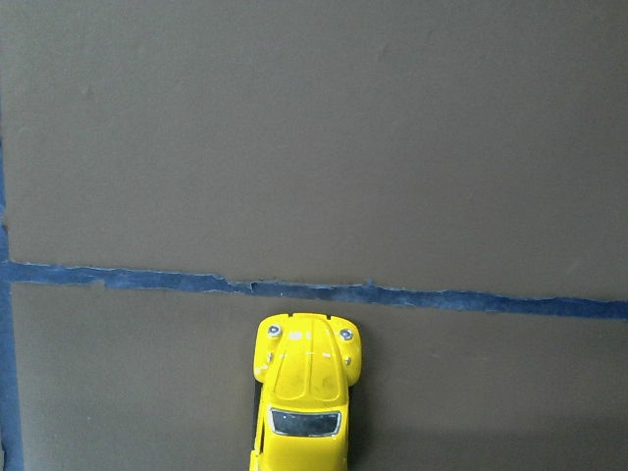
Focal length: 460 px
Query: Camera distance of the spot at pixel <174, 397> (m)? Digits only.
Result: 0.221
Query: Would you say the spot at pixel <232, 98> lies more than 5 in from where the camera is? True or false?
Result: True.
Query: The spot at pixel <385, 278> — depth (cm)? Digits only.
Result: 21.4
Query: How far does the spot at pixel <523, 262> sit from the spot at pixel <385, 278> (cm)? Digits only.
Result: 6.6
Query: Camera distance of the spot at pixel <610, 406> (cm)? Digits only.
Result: 23.2
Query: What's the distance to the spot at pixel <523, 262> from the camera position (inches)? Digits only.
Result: 8.5
